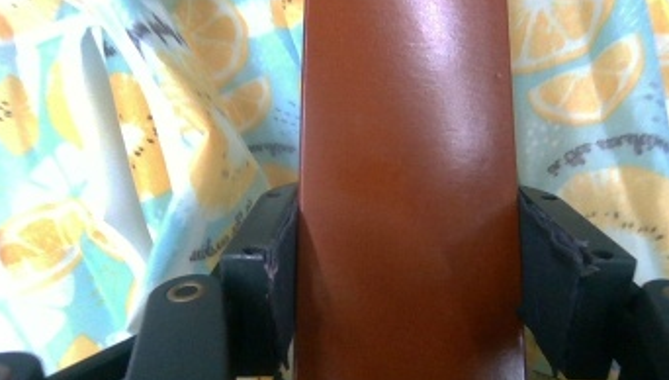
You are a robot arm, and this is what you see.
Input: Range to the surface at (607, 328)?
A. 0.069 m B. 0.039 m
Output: A.
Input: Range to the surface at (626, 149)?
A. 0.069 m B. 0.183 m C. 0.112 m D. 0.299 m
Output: C.
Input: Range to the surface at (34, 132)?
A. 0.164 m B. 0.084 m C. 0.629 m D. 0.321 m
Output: A.
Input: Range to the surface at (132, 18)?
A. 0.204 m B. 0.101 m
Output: B.
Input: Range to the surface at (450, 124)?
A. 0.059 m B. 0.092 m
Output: B.
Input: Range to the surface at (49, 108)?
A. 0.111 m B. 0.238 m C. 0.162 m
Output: C.
